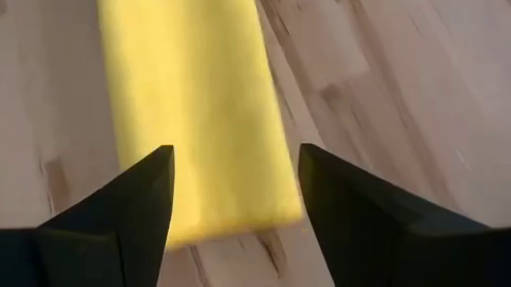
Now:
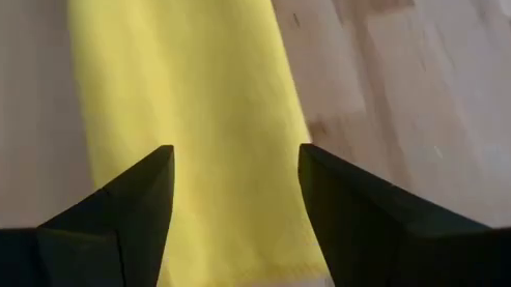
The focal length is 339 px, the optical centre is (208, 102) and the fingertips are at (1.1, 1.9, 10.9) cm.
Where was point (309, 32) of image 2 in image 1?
[311, 14]
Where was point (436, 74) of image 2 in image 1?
[429, 33]
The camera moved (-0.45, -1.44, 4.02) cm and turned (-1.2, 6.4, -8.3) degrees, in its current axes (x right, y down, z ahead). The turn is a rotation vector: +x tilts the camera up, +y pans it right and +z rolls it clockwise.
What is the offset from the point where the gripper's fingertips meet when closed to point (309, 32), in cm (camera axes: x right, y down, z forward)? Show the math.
Same point in image 1: (311, 14)
Lens distortion: small
With the camera's turn undone = (311, 14) rotated by (1.2, -6.4, 8.3) degrees = (283, 22)
Disparity in x = 283 − 309 = -26 px
Pixels from centre = 283 − 208 = 75 px
Depth = (focal length × move right − pixels from centre × move ahead) / disparity = (339 × (-0.45) − 75 × 4.02) / (-26) = (-152.55 − 301.5) / (-26) = -454.05 / (-26) = 17.5 cm
Right of the camera = (x − centre x) × depth / focal length = (309 − 208) × 17.5 / 339 = 5.2 cm
Down from the camera = (y − centre y) × depth / focal length = (32 − 102) × 17.5 / 339 = -3.6 cm
From the fingertips = (right, down, depth) − fingertips = (5.2, -3.6, 17.5) − (1.1, 1.9, 10.9) = (4.1, -5.5, 6.6) cm
Between the fingers? no
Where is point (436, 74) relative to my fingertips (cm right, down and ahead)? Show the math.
Same point in image 1: (429, 33)
Lens distortion: small
With the camera's turn undone = (429, 33) rotated by (1.2, -6.4, 8.3) degrees = (387, 58)
Disparity in x = 387 − 436 = -49 px
Pixels from centre = 387 − 208 = 179 px
Depth = (focal length × move right − pixels from centre × move ahead) / disparity = (339 × (-0.45) − 179 × 4.02) / (-49) = (-152.55 − 719.58) / (-49) = -872.13 / (-49) = 17.8 cm
Right of the camera ≈ 12.2 cm
Down from the camera ≈ -1.5 cm
From the fingertips = (right, down, depth) − fingertips = (12.2, -1.5, 17.8) − (1.1, 1.9, 10.9) = (11.1, -3.4, 6.9) cm
Between the fingers? no
